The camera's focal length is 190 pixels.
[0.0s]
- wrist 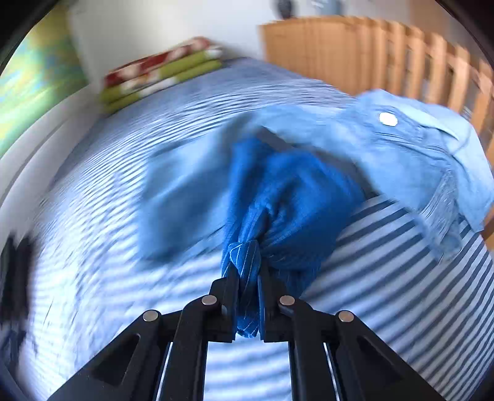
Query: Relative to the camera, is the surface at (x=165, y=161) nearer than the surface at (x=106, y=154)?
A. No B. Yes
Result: B
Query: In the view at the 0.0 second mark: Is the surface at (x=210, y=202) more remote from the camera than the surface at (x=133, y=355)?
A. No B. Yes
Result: B
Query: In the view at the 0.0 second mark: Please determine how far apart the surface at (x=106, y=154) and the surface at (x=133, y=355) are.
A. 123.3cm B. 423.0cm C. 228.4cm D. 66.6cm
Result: D
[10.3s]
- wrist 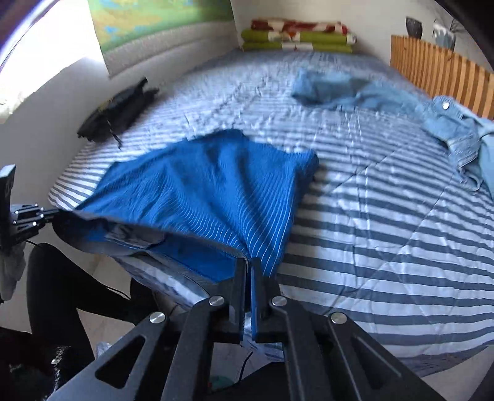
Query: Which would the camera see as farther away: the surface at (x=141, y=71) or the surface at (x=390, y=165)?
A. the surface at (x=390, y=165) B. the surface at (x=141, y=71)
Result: B
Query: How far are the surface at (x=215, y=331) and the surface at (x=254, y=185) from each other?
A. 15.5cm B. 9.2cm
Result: A
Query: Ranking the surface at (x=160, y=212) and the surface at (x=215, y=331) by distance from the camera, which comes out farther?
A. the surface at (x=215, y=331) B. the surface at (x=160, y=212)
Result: B
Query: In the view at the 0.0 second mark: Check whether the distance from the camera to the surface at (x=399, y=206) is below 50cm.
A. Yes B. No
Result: A
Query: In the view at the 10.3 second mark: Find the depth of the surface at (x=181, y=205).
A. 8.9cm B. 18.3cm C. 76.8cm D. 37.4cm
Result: B
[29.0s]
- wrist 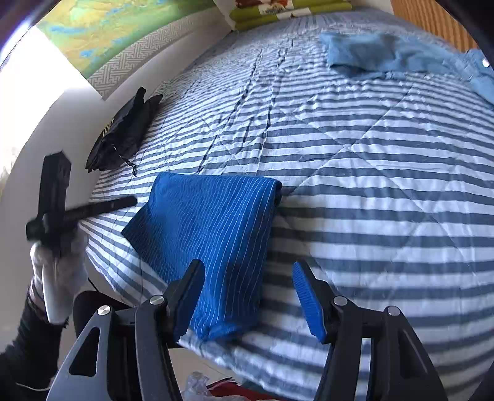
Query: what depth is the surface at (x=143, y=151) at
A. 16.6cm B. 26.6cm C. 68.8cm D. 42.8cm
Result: D
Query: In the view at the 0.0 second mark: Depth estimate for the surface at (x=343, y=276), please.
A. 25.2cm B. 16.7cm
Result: B
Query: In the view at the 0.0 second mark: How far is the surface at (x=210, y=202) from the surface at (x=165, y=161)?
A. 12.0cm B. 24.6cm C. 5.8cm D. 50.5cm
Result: A
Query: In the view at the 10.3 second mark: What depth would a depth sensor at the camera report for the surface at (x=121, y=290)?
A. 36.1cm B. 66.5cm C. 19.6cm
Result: B
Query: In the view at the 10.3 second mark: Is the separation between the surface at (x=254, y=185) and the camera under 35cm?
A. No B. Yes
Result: B
